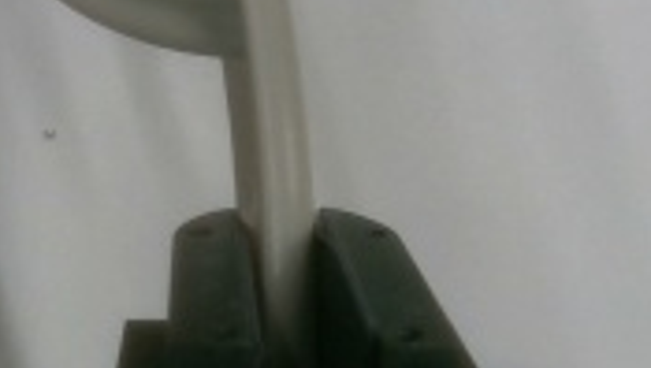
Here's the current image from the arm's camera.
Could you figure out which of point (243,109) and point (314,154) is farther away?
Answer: Point (314,154).
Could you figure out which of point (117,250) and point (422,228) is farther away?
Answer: Point (422,228).
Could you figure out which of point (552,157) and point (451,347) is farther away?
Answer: Point (552,157).
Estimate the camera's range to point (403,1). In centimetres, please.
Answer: 25.1 cm.
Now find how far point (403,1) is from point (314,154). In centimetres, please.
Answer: 5.8 cm.
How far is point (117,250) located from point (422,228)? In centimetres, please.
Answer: 8.8 cm.
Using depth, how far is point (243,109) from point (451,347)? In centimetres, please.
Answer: 3.6 cm.
